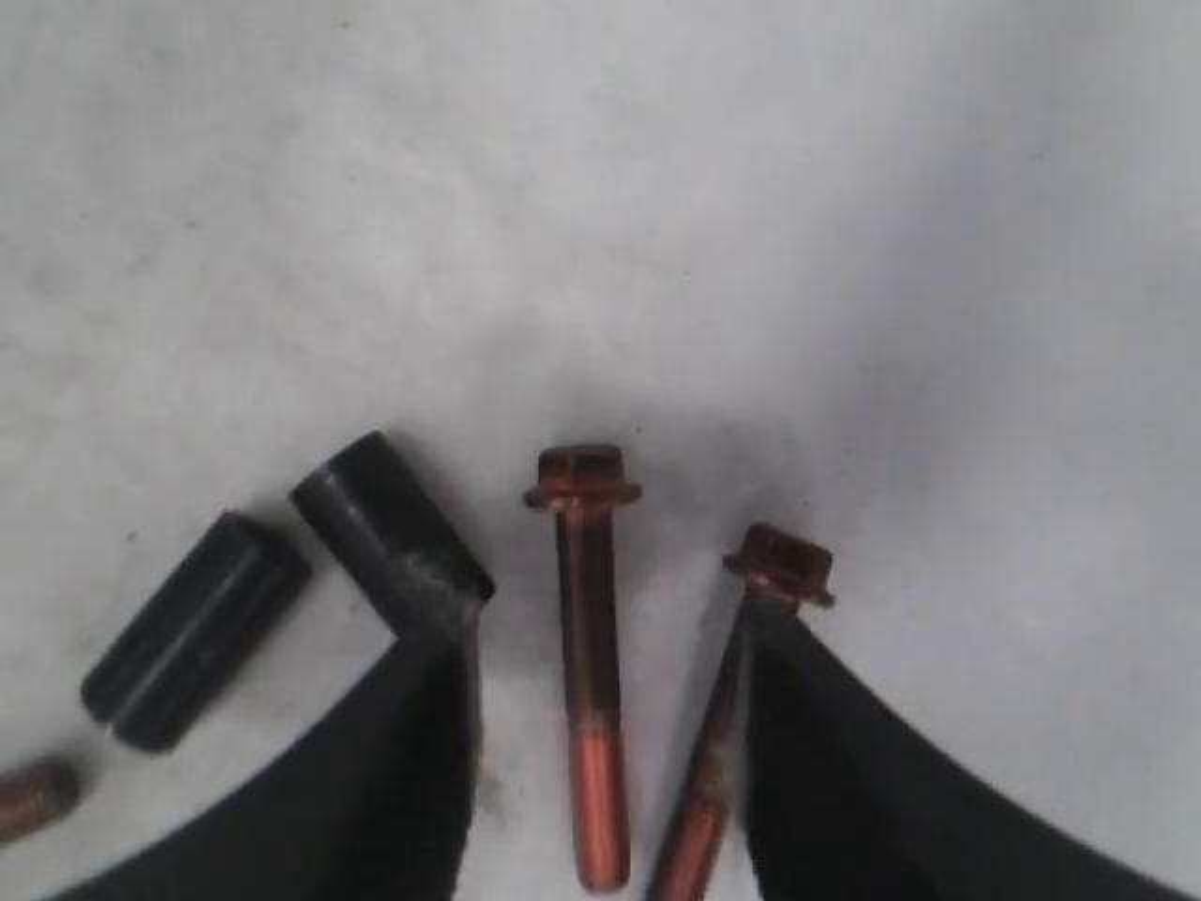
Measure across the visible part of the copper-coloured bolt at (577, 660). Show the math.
Physical size: about 7.0 cm
Opposite edges: (572, 833), (584, 445)
Apparent size = sqrt((584 - 572)^2 + (833 - 445)^2) = 388 px
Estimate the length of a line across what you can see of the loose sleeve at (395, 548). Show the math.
Physical size: about 1.8 cm
Opposite edges: (355, 580), (442, 512)
Apparent size = sqrt((442 - 355)^2 + (580 - 512)^2) = 110 px
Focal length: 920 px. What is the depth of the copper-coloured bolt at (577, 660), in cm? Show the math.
Distance = focal length * physical size / apparent size = 920 * 7.0 / 388 = 16.6 cm
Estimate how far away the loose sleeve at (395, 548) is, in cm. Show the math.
Distance = focal length * physical size / apparent size = 920 * 1.8 / 110 = 15.1 cm
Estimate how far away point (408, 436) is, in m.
0.166
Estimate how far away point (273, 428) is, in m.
0.163
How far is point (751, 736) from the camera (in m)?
0.106
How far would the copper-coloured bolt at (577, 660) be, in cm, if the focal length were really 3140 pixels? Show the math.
Distance = focal length * physical size / apparent size = 3140 * 7.0 / 388 = 56.6 cm
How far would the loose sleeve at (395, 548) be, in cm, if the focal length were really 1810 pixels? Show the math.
Distance = focal length * physical size / apparent size = 1810 * 1.8 / 110 = 29.6 cm
